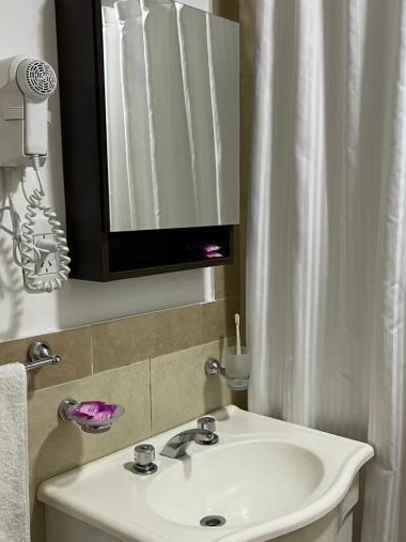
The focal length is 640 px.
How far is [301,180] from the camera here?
169 cm

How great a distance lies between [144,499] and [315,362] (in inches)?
25.9

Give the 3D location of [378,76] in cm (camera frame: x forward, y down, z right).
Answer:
(161, -50, 45)

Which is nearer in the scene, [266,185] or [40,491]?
[40,491]

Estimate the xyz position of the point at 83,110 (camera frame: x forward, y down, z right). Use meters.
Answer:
(1.37, -0.34, -0.25)

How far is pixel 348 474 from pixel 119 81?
101 centimetres

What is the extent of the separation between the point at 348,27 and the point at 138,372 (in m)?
1.02

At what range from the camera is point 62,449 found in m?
1.42

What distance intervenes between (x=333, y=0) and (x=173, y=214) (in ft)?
2.33

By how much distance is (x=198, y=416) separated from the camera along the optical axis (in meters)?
1.78

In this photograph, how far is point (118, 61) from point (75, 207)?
0.32m

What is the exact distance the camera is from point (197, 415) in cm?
177

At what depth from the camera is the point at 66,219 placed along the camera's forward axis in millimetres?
1419

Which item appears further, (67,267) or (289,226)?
(289,226)

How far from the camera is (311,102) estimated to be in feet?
5.48

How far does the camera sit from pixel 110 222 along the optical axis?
1365 mm

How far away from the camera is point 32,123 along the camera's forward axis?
1.20 metres

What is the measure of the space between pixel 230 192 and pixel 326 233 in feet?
0.93

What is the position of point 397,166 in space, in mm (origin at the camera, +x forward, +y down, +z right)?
(1523, -253, 472)

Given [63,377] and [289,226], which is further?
[289,226]

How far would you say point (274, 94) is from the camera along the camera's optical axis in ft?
5.77
